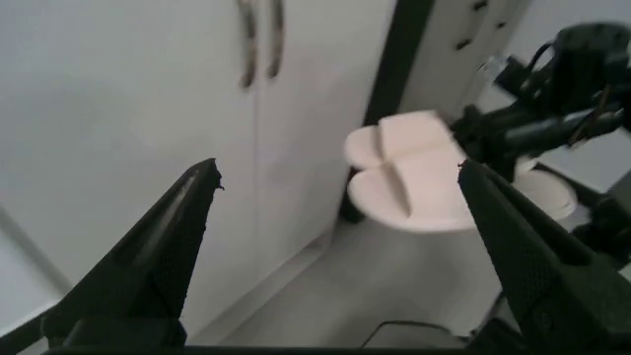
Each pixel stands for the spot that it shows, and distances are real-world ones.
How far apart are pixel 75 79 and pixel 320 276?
2.447 ft

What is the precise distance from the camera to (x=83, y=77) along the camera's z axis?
0.626 feet

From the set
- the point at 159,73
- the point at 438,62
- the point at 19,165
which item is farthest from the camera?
the point at 438,62

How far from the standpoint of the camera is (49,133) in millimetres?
191

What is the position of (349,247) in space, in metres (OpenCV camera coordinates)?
(0.106, 0.190, 0.924)

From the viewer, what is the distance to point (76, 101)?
19.4 centimetres

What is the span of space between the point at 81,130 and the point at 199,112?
91mm

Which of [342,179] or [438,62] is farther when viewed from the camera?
[438,62]

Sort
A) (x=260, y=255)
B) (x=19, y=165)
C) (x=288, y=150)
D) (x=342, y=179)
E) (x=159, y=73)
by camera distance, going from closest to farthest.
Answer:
(x=19, y=165) < (x=159, y=73) < (x=288, y=150) < (x=260, y=255) < (x=342, y=179)

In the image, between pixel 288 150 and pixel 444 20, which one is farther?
pixel 444 20

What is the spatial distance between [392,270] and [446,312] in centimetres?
17.1

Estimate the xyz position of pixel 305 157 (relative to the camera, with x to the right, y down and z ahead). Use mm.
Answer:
(-11, -34, 462)

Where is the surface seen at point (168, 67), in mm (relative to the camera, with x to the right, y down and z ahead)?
(-105, -82, 231)

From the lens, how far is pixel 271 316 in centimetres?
75.3

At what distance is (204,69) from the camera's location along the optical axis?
256 mm

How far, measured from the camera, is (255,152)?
14.32 inches

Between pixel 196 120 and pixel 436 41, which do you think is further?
pixel 436 41

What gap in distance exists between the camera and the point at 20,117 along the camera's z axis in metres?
0.176

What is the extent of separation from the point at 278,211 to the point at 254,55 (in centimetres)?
25.1

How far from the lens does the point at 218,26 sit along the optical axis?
0.809ft

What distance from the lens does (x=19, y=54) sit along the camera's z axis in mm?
163

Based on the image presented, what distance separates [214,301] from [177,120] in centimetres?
32.3

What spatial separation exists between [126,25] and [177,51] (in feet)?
0.129
